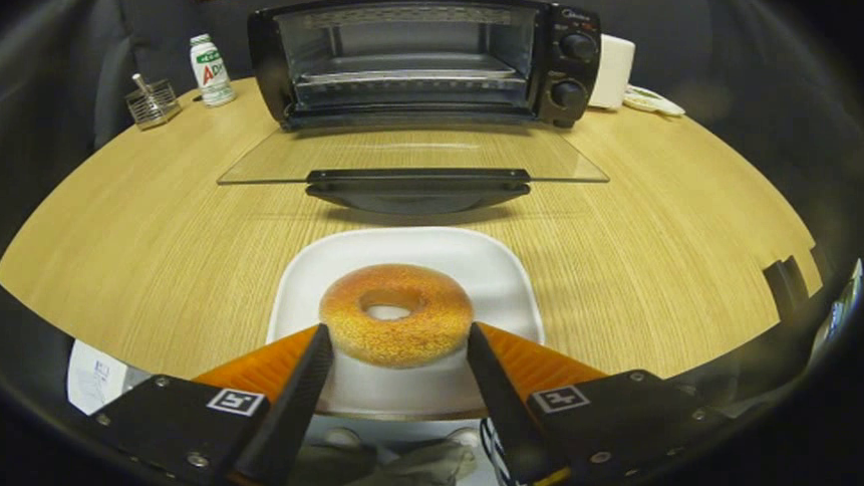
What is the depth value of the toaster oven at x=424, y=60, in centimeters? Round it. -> About 39 centimeters.
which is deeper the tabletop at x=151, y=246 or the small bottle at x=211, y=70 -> The small bottle.
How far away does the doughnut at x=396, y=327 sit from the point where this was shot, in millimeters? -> About 140 millimeters.
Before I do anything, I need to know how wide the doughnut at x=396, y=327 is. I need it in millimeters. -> About 74 millimeters.
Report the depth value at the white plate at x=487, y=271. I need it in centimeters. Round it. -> About 19 centimeters.
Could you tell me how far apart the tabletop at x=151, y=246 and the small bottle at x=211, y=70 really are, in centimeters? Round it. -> About 45 centimeters.
